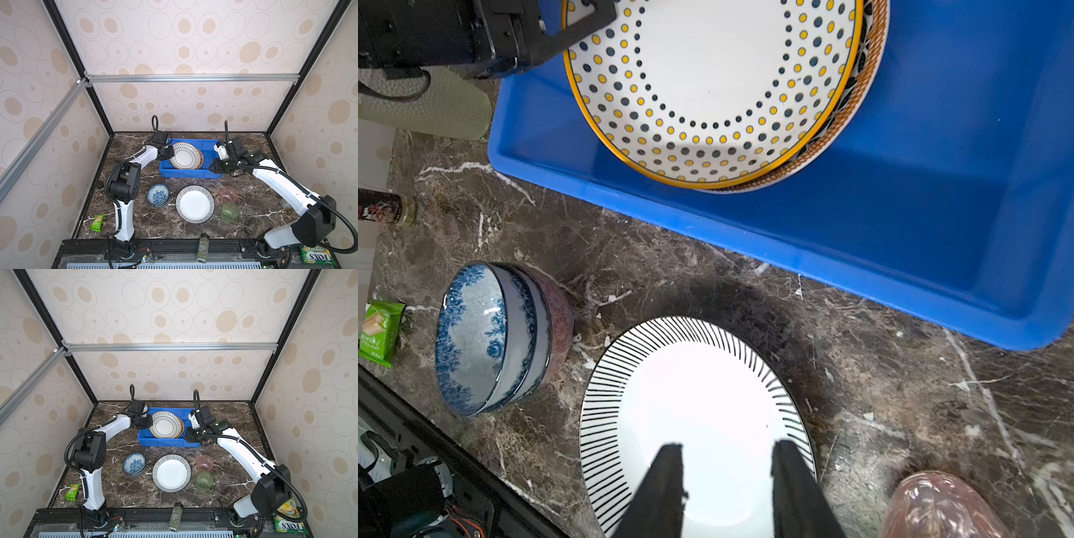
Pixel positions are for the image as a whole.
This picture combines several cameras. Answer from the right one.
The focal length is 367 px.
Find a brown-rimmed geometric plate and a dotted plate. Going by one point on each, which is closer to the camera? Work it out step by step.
Brown-rimmed geometric plate: pixel (875, 14), depth ≈ 21.6 cm
Dotted plate: pixel (716, 51), depth ≈ 27.0 cm
Depths: 21.6 < 27.0
Closer: brown-rimmed geometric plate
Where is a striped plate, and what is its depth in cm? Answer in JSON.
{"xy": [702, 410], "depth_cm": 30.4}
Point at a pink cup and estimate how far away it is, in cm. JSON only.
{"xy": [942, 529], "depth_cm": 17.4}
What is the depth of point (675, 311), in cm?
32.7
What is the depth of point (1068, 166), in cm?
15.0
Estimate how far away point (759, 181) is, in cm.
25.1
